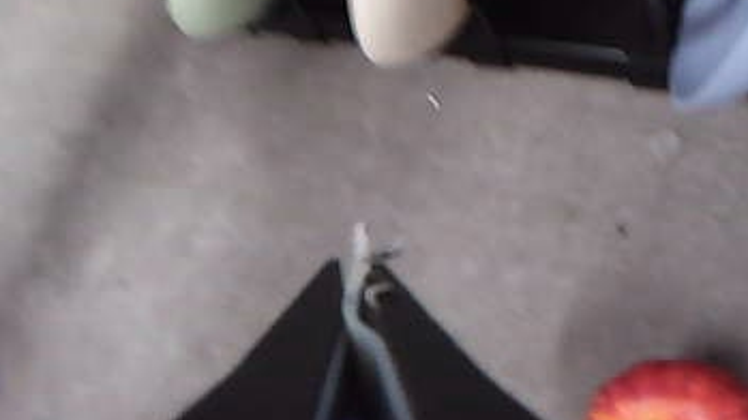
Measured only along the gripper's pointing direction, how far away from the fingertips is the apple seen at [671, 418]? A rough figure will do.
Answer:
0.16 m
is the apple seen at [671, 418] more right than the gripper fingers
Write 1 for yes and 0 for no.
Answer:
1
up or down, end-effector frame, gripper line to the apple seen at [671, 418], how far
A rough figure will do.
Answer:
down 0.15 m
